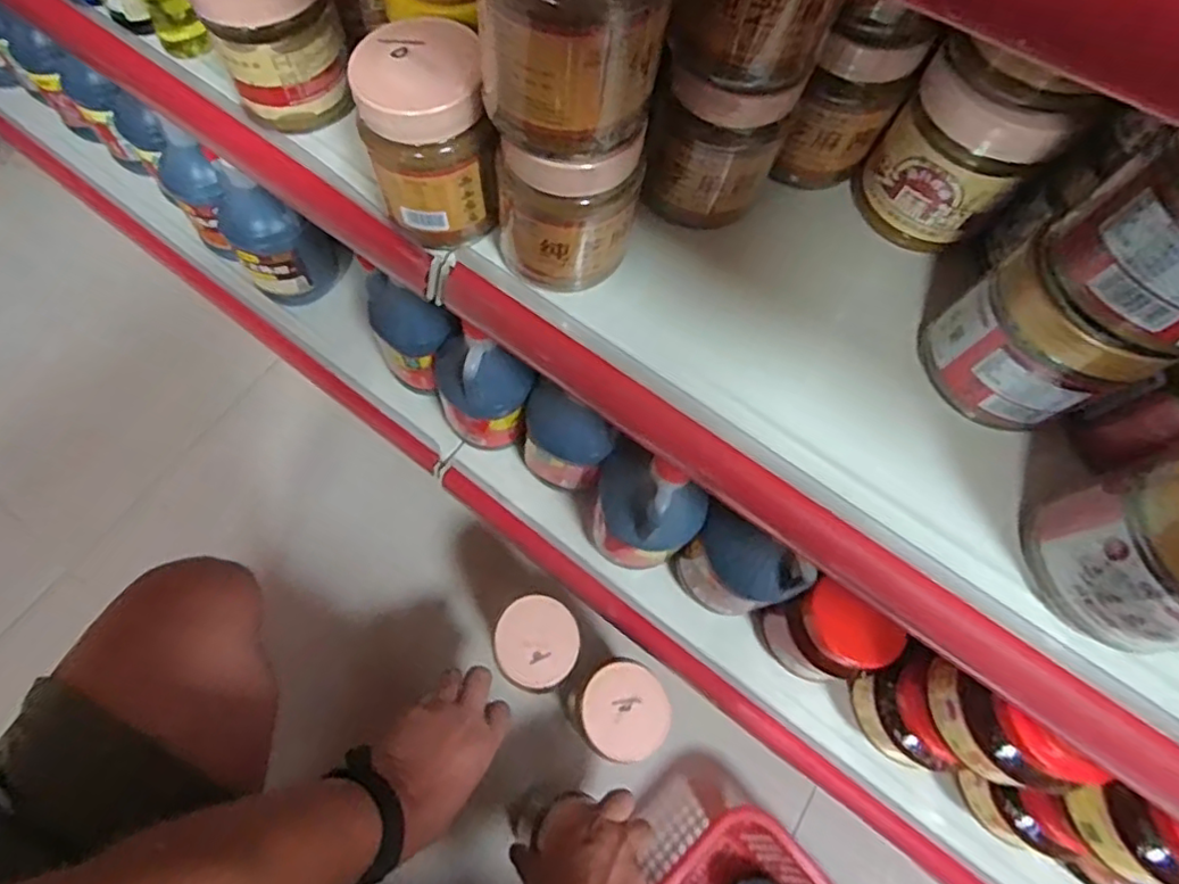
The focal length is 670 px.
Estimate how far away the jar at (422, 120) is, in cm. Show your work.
Opposite edges: (410, 18), (449, 250)
Physical size ≈ 13.1 cm
Size in pixels = √((449 − 410)² + (250 − 18)²) = 235 px
Depth = focal length × physical size ÷ size in pixels = 670 × 13.1 ÷ 235 = 37.3 cm
